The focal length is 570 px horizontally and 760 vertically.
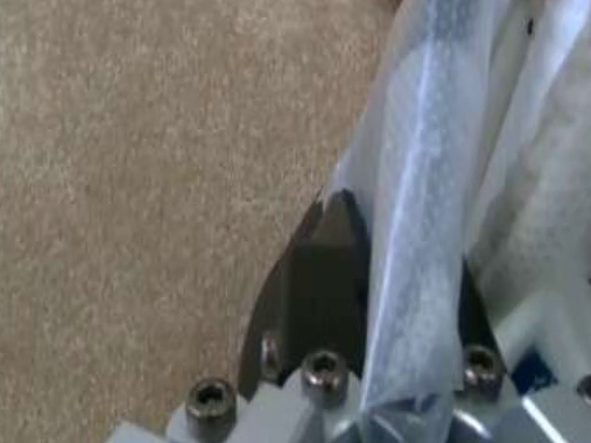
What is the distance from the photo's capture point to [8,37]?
38.8 centimetres

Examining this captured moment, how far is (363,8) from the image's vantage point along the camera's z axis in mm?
461

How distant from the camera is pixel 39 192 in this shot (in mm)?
356

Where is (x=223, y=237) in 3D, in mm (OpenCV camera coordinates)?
(-46, 8, 372)

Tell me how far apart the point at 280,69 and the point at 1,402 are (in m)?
0.24

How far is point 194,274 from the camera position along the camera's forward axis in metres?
0.36

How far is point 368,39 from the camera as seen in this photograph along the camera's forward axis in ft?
1.48

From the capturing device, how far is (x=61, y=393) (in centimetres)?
32.1

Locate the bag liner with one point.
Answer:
(429, 163)

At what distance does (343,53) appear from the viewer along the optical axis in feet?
1.45

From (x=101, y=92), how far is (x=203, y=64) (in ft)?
0.23

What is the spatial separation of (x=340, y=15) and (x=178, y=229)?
0.19 meters

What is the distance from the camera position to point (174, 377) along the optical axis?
33.7cm

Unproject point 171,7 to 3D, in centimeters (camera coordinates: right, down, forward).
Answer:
(-9.0, -11.8, 42.3)
